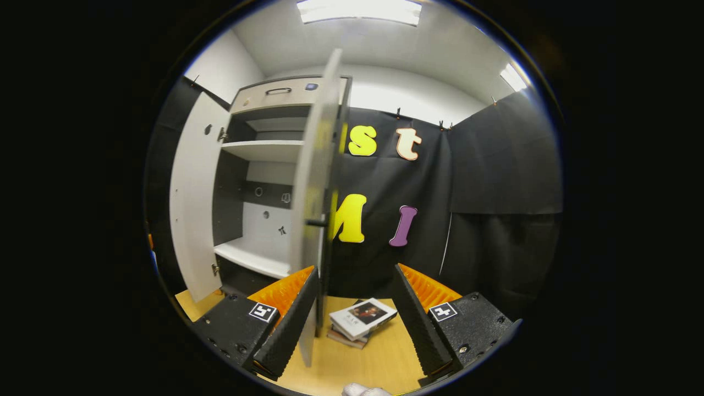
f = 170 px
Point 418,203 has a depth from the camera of 980 mm.
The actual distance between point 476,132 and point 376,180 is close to 794 mm.
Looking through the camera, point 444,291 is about 88 mm away.
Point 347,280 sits 1000 mm from the camera.
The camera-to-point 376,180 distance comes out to 942 mm.
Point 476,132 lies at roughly 689 mm from the camera.
